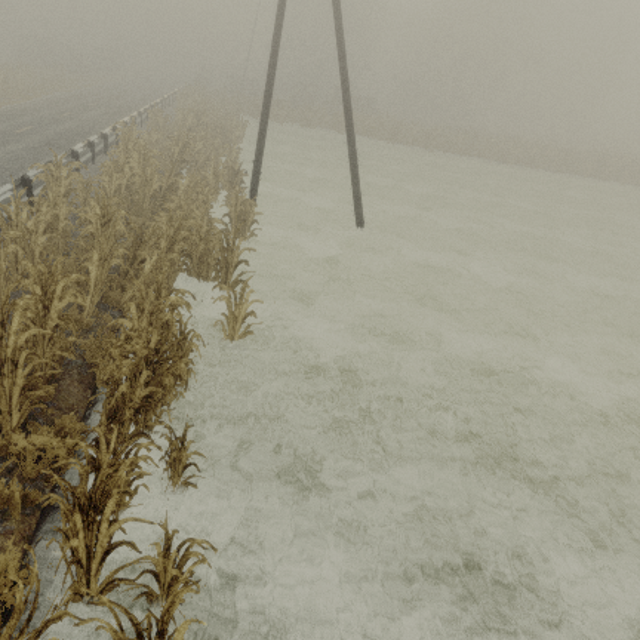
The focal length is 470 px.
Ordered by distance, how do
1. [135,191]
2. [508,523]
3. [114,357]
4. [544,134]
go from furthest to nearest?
[544,134]
[135,191]
[508,523]
[114,357]

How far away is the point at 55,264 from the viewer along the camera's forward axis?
5.72 metres

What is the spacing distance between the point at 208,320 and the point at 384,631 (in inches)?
242

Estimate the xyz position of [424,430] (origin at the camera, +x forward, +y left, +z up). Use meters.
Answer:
(8.33, -1.65, -1.75)

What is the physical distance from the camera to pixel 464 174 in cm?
3216

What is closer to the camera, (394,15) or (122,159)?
(122,159)

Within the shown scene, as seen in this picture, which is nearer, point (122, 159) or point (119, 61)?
point (122, 159)

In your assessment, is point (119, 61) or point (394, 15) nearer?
point (119, 61)

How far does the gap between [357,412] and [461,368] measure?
3.05 metres

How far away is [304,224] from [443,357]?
8234 millimetres

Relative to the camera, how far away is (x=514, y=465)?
8097 millimetres

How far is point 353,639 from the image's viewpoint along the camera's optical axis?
524 centimetres

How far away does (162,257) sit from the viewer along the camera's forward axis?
363 inches

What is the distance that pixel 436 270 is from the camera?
1506 cm

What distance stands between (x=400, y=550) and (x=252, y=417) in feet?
8.92

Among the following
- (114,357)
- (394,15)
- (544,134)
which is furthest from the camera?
(394,15)

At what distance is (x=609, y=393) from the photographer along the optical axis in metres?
10.7

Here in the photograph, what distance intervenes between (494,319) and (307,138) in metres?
27.5

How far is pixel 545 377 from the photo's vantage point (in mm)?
10705

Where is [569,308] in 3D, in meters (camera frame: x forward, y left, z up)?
(14.25, -6.85, 0.42)
